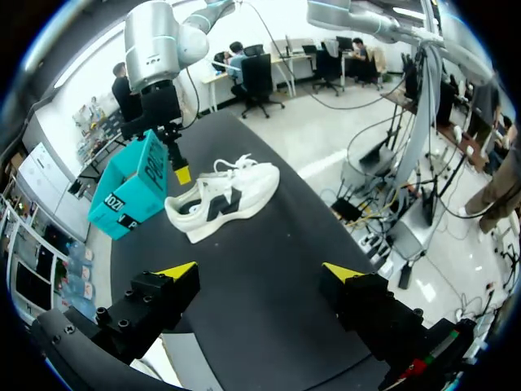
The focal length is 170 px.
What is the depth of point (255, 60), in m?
1.636
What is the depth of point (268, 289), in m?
0.300
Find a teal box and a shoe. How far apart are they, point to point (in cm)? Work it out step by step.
Teal box: pixel (131, 191), depth ≈ 39.5 cm
Shoe: pixel (230, 195), depth ≈ 37.4 cm
Gap in the image plane ≈ 30.9 cm
Depth gap = 39.5 - 37.4 = 2.1 cm
Distance = sqrt(gap in the image plane^2 + depth gap^2) = sqrt(30.9^2 + 2.1^2) = 31.0 cm
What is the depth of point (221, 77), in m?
2.072
